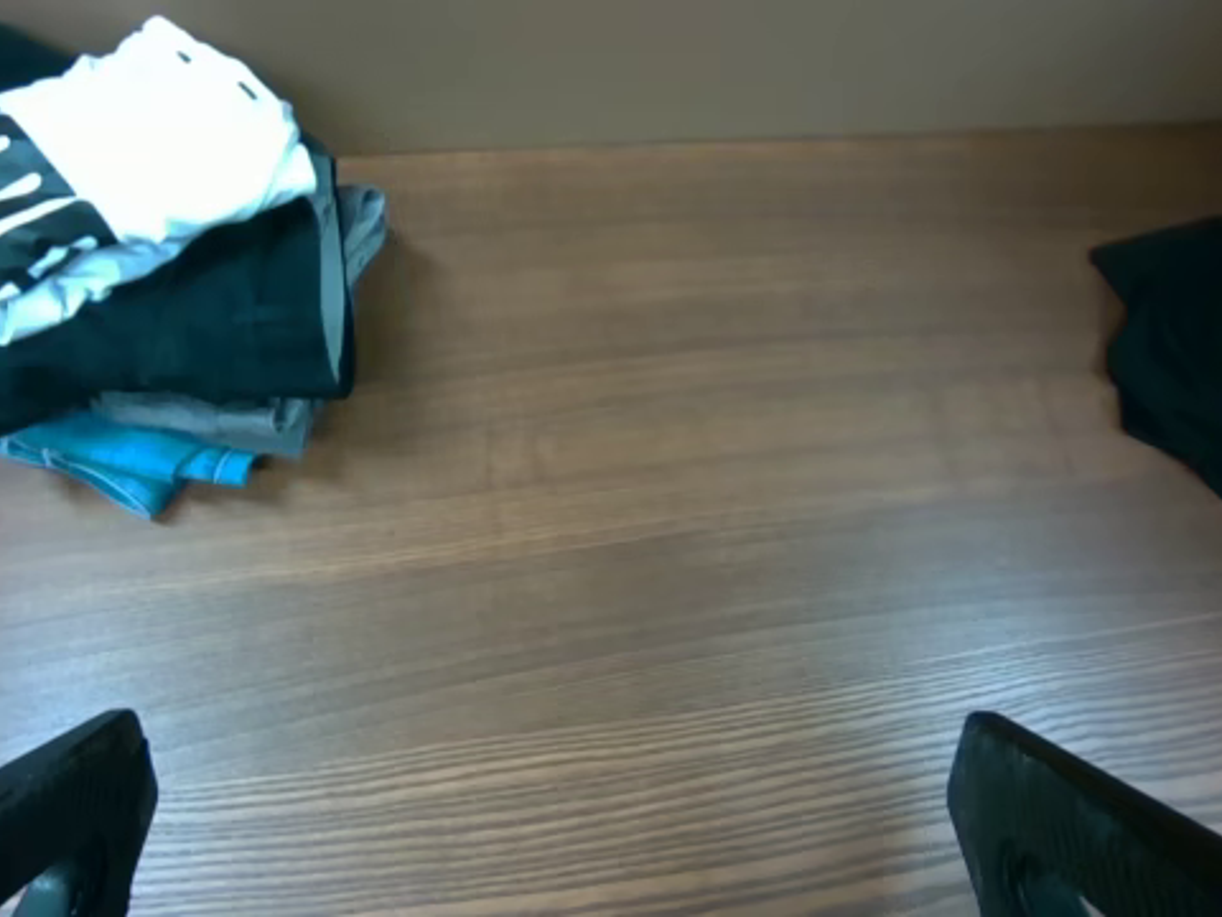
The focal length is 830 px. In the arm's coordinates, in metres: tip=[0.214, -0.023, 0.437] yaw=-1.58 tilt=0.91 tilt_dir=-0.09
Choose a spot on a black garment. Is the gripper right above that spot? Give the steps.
Black garment: pixel (204, 332)
Spot straight below the gripper: (473, 839)
Error right in the image ≈ -0.171 m
Error up in the image ≈ 0.261 m
Image right, in the arm's axes = (cos(yaw), sin(yaw)) = (cos(-1.58), sin(-1.58)) = (-0.009, -1.000)
Image up, in the arm's axes = (-sin(yaw), cos(yaw)) = (1.000, -0.009)
Move = error right × image right + error up × image up = -0.171 × (-0.009, -1.000) + 0.261 × (1.000, -0.009) = (0.263, 0.169) m
Goal = tip + move = (0.214, -0.023) + (0.263, 0.169) = (0.477, 0.146) m
Length of the move = √(0.263² + 0.169²) = 0.313 m
Lined up (within 0.02 m)? 0.313 ≥ 0.02, so no
